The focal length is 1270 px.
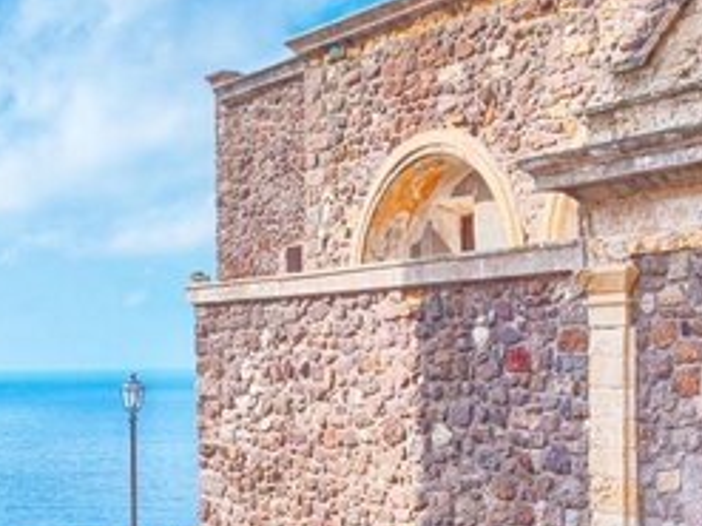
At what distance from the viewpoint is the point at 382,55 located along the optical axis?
43.1 feet

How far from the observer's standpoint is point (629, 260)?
7797 mm

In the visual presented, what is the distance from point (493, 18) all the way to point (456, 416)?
436cm

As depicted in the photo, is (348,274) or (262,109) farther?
(262,109)

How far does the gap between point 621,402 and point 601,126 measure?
1675 millimetres

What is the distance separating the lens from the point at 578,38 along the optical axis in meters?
11.2

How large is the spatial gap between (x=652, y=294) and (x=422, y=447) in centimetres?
243

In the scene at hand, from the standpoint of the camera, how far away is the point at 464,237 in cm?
1283

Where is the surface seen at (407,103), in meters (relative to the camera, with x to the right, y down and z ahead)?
(0.55, -1.56, 12.83)

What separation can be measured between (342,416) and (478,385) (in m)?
1.72

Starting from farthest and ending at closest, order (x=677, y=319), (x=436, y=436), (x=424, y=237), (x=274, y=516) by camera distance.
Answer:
1. (x=424, y=237)
2. (x=274, y=516)
3. (x=436, y=436)
4. (x=677, y=319)

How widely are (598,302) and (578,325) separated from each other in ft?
1.03

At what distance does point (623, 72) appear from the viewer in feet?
26.4

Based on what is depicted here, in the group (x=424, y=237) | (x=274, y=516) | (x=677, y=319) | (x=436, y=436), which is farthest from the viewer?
(x=424, y=237)

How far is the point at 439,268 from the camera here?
30.5 feet

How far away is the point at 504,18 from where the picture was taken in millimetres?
11847

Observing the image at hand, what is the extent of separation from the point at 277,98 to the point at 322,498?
18.7 feet

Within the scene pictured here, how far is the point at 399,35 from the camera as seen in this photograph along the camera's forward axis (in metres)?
12.9

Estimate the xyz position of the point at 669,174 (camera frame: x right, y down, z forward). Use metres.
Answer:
(1.79, -0.49, 7.47)

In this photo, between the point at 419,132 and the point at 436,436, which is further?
the point at 419,132

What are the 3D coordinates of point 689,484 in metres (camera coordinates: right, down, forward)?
(1.93, 1.28, 7.43)

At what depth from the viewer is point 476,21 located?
12104 mm

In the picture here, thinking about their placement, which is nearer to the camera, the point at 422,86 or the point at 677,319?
the point at 677,319
